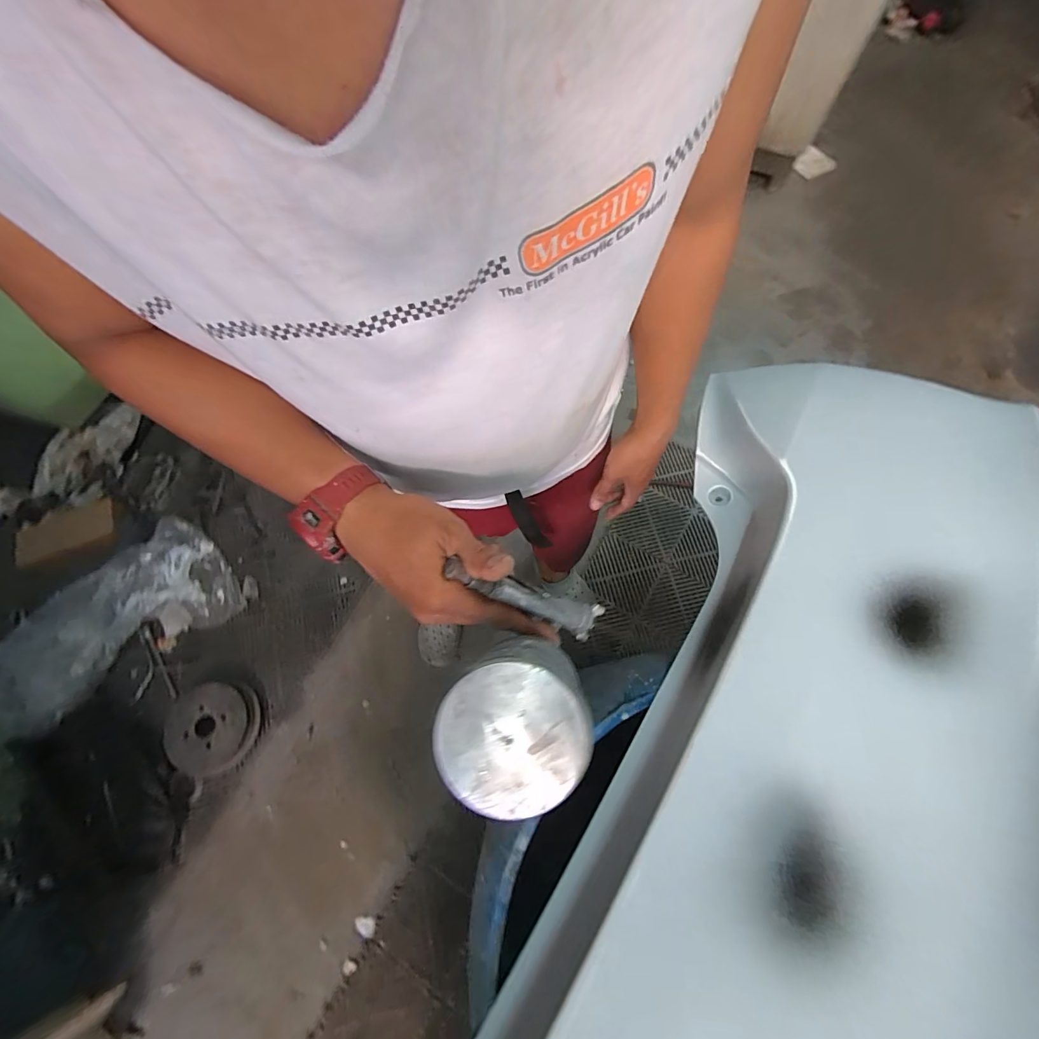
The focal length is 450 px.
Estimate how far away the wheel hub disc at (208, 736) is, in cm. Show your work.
Endpoints: (163, 728), (265, 728)
Real span ~ 27.7 cm
Span in pixels = 265 - 163 = 102 px
Distance from the camera = focal length * real span / span in pixels = 450 * 27.7 / 102 = 122.2 cm
